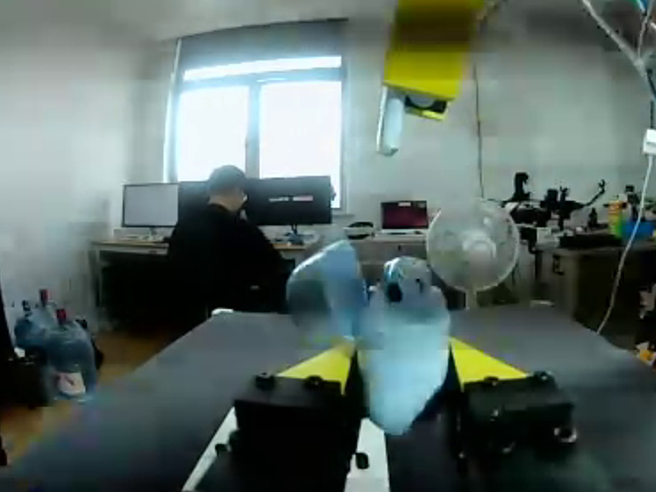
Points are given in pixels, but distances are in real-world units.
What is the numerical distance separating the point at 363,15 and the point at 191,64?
1.603m

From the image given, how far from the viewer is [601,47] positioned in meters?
2.210

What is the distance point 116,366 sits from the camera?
199.3cm

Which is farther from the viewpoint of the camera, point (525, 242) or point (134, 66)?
point (134, 66)

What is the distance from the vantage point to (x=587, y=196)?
2411 millimetres

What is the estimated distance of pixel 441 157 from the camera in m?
2.646

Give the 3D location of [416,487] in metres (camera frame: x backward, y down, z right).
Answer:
(-0.238, 0.188, 0.057)

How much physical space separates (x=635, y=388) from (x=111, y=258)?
3.171m

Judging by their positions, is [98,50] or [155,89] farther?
[155,89]

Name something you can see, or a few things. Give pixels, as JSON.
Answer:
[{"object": "small white earbud", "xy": [392, 123]}]

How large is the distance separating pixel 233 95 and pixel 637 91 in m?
3.556

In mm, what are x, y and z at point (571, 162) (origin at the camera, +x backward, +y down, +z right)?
(-2416, -625, 1884)

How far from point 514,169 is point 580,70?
1093mm

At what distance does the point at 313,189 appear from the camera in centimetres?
239.9

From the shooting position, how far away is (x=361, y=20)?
263.8cm

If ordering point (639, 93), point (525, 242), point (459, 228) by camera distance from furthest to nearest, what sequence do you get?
point (639, 93)
point (525, 242)
point (459, 228)

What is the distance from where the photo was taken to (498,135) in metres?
2.524

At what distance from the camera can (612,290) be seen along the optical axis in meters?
1.262
